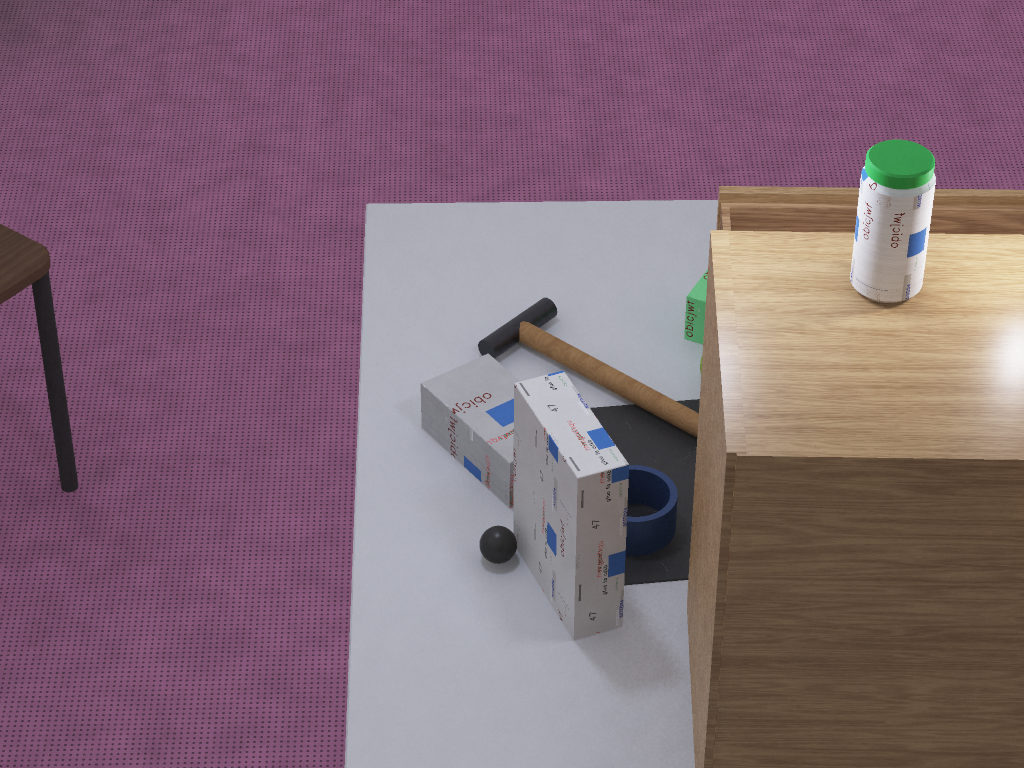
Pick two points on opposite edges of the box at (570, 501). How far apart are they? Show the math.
True span: about 25.7 cm
Opposite edges: (569, 633), (571, 382)
Apparent span = sqrt((571 - 569)^2 + (633 - 382)^2) = 251 px
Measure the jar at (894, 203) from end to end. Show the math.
True span: about 14.5 cm
Opposite edges: (884, 302), (902, 140)
Apparent span = sqrt((902 - 884)^2 + (302 - 140)^2) = 163 px
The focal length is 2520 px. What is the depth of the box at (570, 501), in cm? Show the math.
Distance = focal length * true span / apparent span = 2520 * 25.7 / 251 = 258.0 cm
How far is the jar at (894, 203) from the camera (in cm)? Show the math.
Distance = focal length * true span / apparent span = 2520 * 14.5 / 163 = 224.2 cm
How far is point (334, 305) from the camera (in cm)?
445.4
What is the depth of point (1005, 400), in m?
2.12
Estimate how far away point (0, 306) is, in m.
4.45
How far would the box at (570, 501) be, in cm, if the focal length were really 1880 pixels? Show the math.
Distance = focal length * true span / apparent span = 1880 * 25.7 / 251 = 192.5 cm
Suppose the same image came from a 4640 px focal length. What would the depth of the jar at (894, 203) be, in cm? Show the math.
Distance = focal length * true span / apparent span = 4640 * 14.5 / 163 = 412.8 cm
